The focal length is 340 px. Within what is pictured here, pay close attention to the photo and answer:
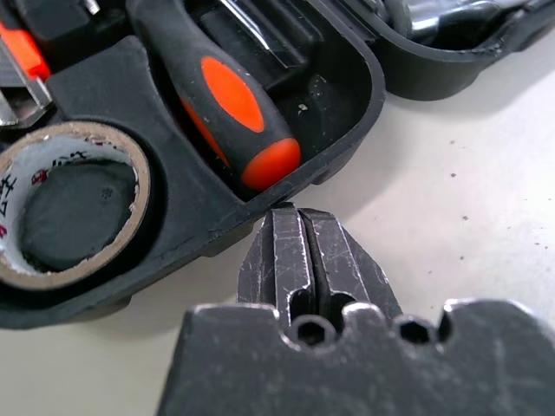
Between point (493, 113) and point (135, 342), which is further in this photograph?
point (493, 113)

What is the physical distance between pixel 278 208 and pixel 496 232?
87 millimetres

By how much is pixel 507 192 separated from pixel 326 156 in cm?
8.2

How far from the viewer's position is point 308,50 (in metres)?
0.134

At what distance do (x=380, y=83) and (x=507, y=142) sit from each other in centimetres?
6.6

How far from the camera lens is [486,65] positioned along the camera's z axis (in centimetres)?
12.9

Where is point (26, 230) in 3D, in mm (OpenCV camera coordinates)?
(-80, 8, 110)

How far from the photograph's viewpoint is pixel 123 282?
0.092 m

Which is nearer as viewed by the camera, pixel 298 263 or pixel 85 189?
pixel 298 263

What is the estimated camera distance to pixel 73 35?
13.5 cm

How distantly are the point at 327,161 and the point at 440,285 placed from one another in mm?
62

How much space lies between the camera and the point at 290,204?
0.100 meters

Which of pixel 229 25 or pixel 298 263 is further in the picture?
pixel 229 25

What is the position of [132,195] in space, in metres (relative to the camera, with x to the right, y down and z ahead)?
(-0.046, -0.004, 0.111)

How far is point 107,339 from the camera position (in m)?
0.118

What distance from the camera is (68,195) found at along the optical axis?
11.3cm

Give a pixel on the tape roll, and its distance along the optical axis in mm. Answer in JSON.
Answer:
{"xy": [67, 206], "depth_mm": 112}

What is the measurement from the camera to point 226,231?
9.8cm
